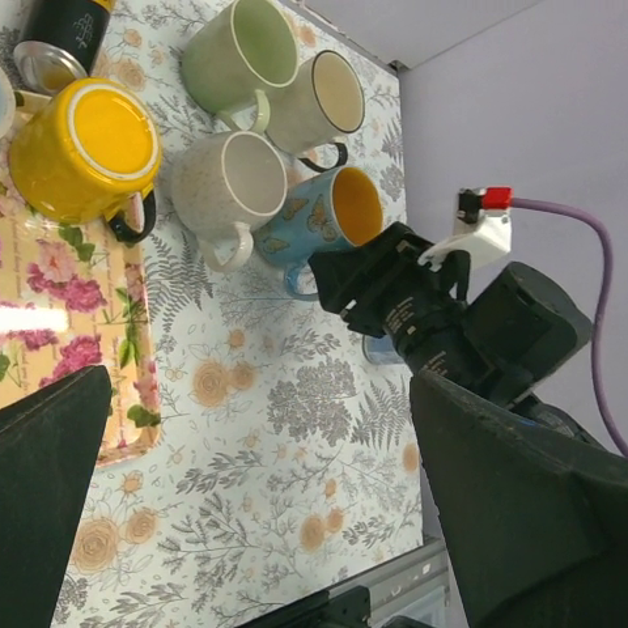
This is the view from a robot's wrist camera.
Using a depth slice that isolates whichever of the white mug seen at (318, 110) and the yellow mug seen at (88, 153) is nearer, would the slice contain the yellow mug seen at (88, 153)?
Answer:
yes
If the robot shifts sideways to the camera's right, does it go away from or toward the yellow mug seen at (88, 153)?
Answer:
away from
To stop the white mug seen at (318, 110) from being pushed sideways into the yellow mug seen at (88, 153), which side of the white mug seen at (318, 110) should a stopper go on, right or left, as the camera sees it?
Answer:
left
